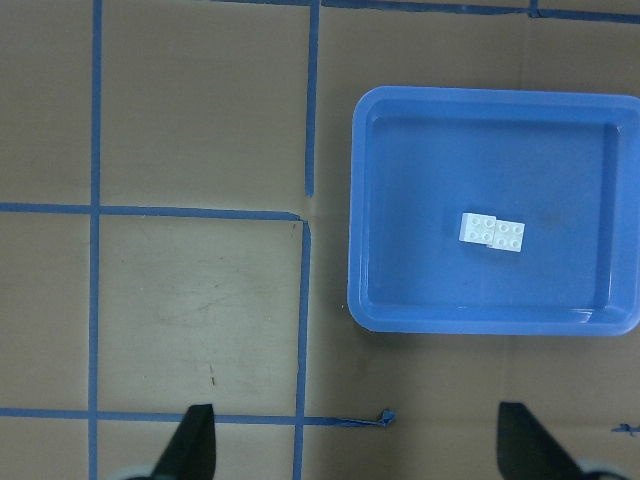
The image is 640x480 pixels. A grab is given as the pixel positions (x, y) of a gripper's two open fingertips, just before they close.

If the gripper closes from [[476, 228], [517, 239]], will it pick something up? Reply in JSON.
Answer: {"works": false, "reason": "finger_hits_object"}

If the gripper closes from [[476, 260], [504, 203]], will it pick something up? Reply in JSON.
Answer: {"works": true}

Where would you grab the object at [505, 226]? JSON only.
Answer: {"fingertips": [[481, 254], [493, 208]]}

